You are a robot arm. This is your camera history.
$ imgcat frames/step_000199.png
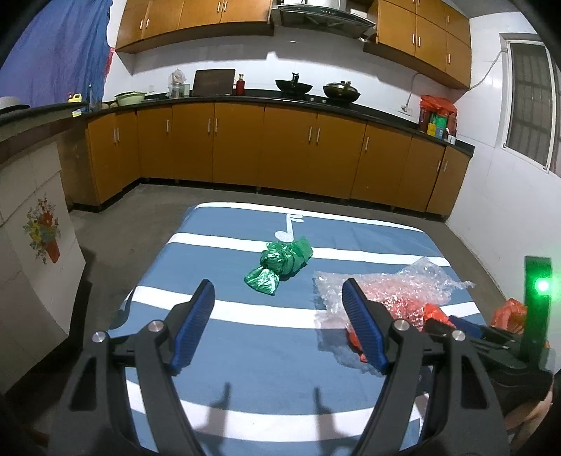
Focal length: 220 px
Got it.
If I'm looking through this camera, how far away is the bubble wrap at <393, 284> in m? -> about 0.21 m
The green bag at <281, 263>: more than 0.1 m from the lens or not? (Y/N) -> Y
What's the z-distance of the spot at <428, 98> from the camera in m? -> about 1.49 m
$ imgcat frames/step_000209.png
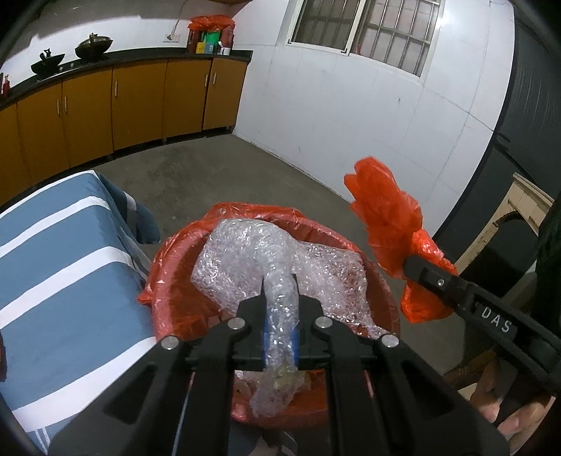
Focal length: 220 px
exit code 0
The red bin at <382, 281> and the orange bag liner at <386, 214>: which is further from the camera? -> the red bin
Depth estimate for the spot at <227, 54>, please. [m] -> about 1.44 m
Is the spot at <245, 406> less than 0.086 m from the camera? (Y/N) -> N
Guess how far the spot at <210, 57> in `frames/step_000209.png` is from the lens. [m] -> about 1.23 m
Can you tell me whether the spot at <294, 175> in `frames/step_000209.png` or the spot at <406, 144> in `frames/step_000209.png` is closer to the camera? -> the spot at <406, 144> in `frames/step_000209.png`
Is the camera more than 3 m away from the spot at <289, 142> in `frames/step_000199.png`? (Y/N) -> N
